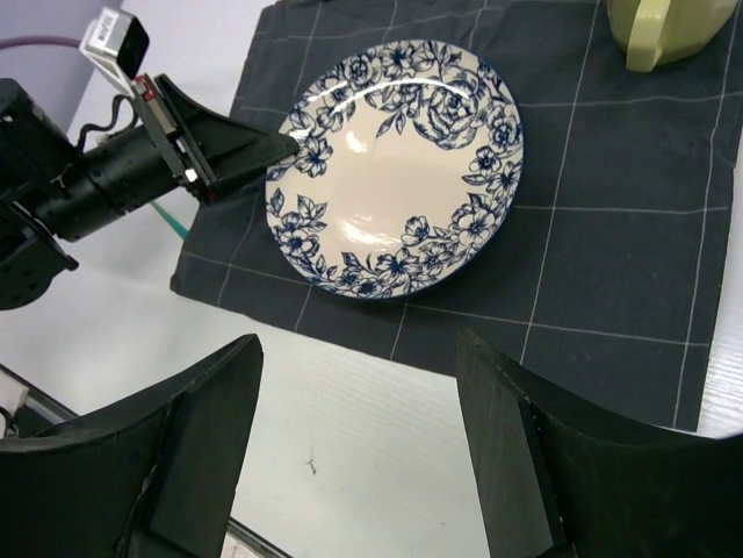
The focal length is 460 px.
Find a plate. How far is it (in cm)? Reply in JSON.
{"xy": [395, 174], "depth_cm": 37.5}
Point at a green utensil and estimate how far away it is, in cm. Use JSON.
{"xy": [164, 216], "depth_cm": 53.0}
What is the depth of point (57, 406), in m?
0.534
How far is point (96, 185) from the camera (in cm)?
35.4
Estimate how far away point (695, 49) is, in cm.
31.6
